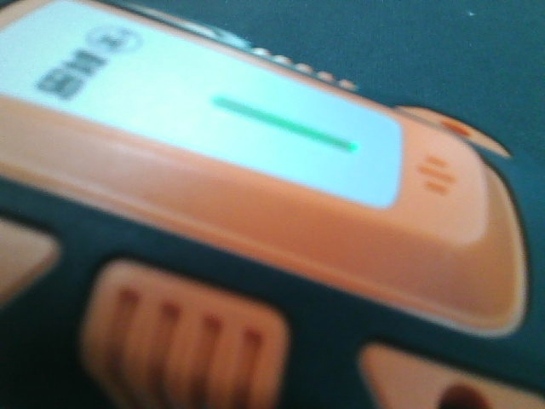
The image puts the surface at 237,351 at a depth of 4.6 cm.
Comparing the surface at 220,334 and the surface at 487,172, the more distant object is the surface at 487,172.
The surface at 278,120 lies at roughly 6.3 cm from the camera.
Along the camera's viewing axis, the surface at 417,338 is 5.0 cm out.
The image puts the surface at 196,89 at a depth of 6.2 cm.
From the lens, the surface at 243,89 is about 6.5 cm away.
